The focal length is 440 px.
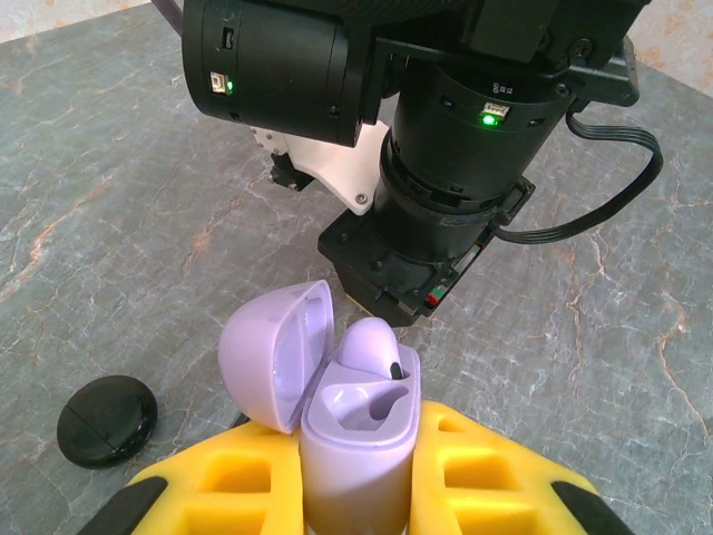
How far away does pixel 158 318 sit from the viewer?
0.946 feet

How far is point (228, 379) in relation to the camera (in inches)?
2.89

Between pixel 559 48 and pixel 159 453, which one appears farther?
pixel 159 453

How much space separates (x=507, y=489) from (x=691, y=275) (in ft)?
1.250

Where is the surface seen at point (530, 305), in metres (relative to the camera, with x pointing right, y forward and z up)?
(0.131, 0.319, -0.027)

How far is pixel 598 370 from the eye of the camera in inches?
11.60

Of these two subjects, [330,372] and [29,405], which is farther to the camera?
[29,405]

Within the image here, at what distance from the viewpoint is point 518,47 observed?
105 mm

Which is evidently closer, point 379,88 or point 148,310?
point 379,88

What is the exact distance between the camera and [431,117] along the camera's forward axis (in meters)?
0.145

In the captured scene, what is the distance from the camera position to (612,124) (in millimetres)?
466

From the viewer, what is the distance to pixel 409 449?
2.69 inches

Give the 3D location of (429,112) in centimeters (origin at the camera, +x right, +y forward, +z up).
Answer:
(2.6, 14.4, 5.2)

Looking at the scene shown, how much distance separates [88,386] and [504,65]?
25.7cm

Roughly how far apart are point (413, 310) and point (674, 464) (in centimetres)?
20.1

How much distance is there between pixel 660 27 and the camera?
0.550 metres

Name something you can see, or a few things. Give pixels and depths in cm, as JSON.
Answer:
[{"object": "black case", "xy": [107, 419], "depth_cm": 23.1}, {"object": "seated earbud", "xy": [371, 346], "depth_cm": 9.0}, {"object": "lid", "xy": [273, 350], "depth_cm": 6.9}]

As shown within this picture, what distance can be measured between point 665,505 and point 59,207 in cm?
45.1
